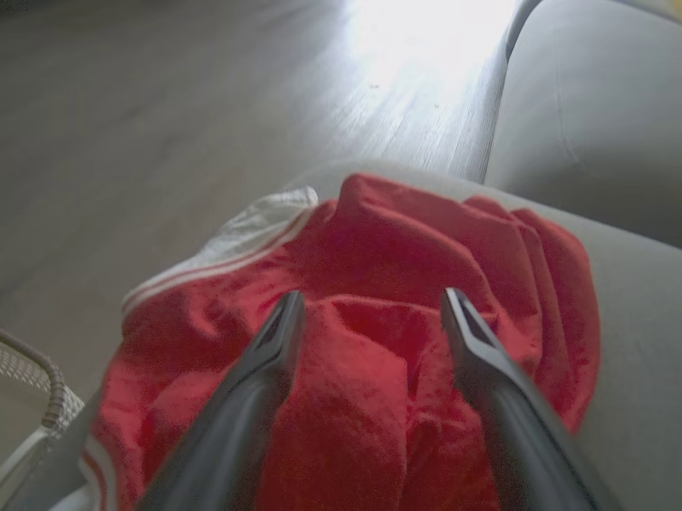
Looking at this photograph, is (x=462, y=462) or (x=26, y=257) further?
(x=26, y=257)

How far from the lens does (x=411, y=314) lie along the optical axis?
0.140 metres

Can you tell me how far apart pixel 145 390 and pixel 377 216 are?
137 millimetres

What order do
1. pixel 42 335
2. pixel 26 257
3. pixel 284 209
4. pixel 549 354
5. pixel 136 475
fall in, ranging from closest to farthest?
pixel 136 475, pixel 549 354, pixel 284 209, pixel 42 335, pixel 26 257

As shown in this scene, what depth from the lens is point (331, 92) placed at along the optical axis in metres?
1.187

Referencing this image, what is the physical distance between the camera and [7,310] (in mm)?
602

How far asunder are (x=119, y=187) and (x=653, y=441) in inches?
37.67

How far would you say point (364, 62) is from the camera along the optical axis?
4.536ft

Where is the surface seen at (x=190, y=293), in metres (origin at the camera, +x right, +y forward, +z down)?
(-0.077, 0.183, 0.020)

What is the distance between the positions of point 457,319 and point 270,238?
0.142m

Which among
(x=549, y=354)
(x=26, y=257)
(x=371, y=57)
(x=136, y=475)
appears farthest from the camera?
(x=371, y=57)

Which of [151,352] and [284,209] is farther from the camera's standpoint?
[284,209]

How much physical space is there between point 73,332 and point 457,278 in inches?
25.98

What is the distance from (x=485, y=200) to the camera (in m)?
0.215

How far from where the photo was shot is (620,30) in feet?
2.458

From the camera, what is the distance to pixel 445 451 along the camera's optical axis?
106 mm

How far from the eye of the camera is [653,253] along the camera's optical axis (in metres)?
0.247

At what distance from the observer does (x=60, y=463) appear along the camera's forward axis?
150 millimetres

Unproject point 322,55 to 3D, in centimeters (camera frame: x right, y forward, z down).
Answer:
(-6.7, 137.1, -77.1)

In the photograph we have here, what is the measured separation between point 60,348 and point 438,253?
0.649 meters

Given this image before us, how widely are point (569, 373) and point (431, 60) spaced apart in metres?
1.615

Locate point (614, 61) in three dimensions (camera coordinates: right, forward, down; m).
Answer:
(0.502, 0.594, -0.360)
